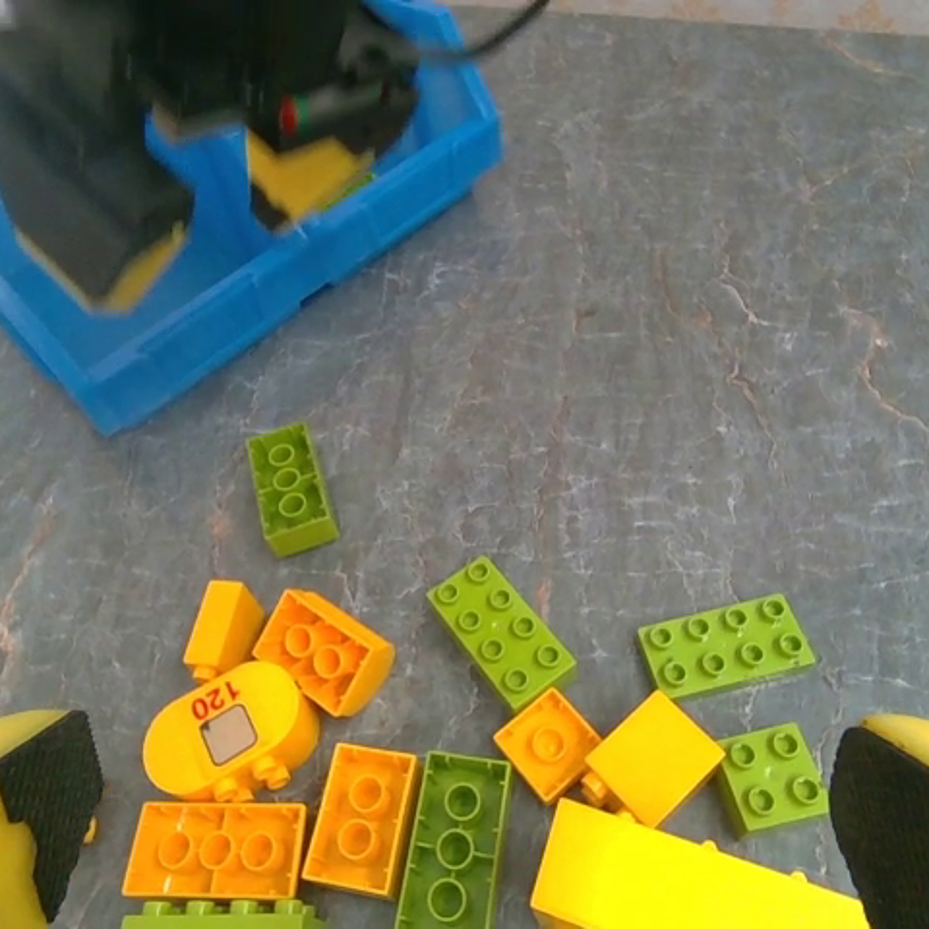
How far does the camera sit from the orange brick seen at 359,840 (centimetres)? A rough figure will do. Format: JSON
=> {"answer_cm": 27}
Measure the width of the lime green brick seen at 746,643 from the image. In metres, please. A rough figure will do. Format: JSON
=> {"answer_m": 0.03}
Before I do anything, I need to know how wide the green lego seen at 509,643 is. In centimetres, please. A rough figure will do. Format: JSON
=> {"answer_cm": 3}
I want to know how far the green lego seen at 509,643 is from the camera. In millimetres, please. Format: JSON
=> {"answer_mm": 312}
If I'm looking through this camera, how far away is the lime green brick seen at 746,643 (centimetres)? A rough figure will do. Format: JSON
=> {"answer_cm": 31}
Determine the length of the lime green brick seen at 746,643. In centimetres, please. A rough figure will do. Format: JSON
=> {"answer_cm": 6}
